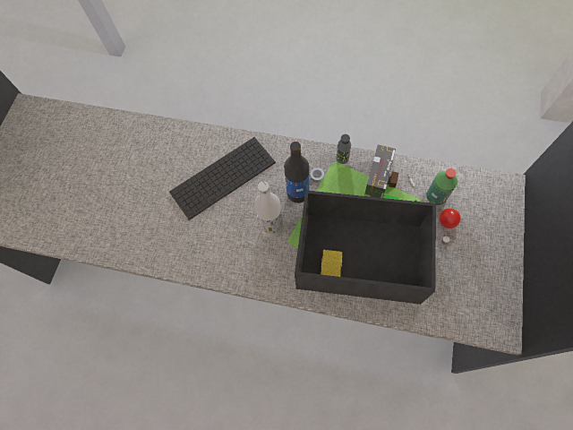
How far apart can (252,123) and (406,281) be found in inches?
55.51

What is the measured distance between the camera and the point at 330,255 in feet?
4.536

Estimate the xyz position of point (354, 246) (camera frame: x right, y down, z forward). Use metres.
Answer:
(0.216, 0.102, 1.423)

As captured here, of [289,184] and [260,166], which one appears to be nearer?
[289,184]

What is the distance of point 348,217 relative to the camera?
1.444m

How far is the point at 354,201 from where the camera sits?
4.352ft

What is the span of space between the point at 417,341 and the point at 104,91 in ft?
7.118

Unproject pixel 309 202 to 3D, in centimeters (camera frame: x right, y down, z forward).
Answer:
(7.1, -3.8, 138.3)

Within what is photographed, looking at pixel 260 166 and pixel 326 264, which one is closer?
pixel 326 264

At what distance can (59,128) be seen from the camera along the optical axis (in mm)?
1662

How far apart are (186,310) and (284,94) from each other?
129.3cm

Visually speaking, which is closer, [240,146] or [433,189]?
[433,189]

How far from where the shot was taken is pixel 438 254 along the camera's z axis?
1.403 meters

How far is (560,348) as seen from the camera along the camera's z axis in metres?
1.075

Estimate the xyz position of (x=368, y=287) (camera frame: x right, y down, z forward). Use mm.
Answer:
(229, 201, 1241)

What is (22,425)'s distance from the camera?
6.270ft

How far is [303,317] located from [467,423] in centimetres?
80.0

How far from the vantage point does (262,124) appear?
244.6cm

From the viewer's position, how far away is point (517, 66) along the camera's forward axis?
251.4cm

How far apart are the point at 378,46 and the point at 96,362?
225.3 centimetres

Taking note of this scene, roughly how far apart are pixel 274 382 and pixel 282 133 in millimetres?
1267
